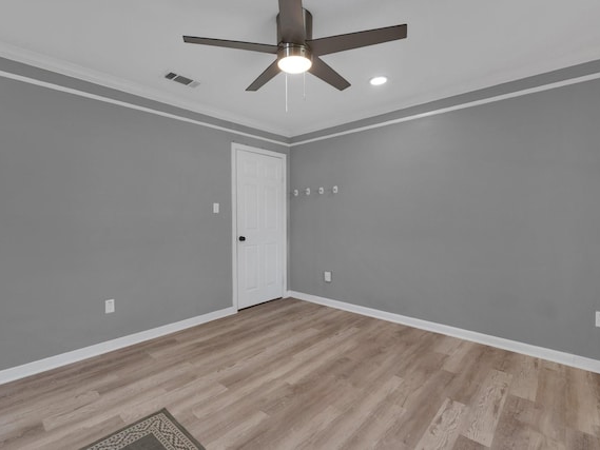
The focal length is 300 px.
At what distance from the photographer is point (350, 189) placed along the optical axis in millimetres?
3928

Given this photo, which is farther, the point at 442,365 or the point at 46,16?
the point at 442,365

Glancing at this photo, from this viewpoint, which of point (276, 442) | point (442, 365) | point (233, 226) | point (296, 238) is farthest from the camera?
point (296, 238)

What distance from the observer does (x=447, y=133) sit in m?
3.14

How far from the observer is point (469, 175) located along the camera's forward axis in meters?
3.01

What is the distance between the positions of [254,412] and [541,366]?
239 centimetres

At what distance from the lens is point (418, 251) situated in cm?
337

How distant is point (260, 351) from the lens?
2.78 m

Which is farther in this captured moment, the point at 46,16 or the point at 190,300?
the point at 190,300

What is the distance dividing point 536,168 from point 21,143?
4336 mm

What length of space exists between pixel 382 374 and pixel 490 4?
2705mm

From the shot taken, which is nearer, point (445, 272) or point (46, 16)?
point (46, 16)

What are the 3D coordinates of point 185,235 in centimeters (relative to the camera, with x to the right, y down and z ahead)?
(-132, 12, 334)

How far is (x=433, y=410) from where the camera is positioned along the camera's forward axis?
6.42 feet

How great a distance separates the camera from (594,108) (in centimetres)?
243

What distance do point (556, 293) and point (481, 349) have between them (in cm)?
80

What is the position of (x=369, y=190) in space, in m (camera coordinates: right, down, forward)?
(0.87, -0.44, 3.75)

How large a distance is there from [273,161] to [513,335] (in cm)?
347

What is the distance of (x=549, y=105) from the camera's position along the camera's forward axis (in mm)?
2607

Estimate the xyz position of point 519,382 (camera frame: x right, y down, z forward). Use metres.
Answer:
(1.66, 1.19, 2.28)

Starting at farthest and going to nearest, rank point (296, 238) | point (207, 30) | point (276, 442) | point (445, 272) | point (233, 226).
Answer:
point (296, 238), point (233, 226), point (445, 272), point (207, 30), point (276, 442)

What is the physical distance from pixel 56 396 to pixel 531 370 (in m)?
3.65

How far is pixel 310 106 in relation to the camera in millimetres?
3565
